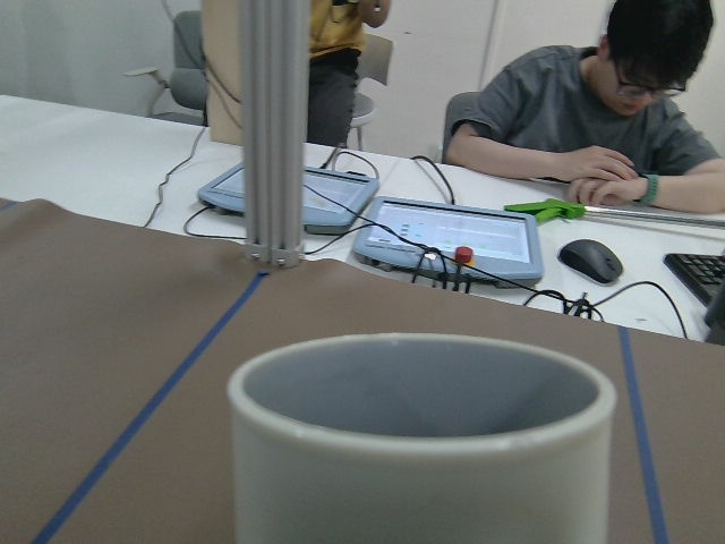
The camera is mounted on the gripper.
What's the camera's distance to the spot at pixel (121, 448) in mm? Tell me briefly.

Depth: 398 mm.

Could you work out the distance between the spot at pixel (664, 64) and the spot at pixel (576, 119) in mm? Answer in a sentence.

I get 242 mm.

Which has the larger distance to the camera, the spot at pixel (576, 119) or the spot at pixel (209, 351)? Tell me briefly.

the spot at pixel (576, 119)

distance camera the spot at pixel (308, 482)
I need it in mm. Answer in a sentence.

It's 109 mm away.

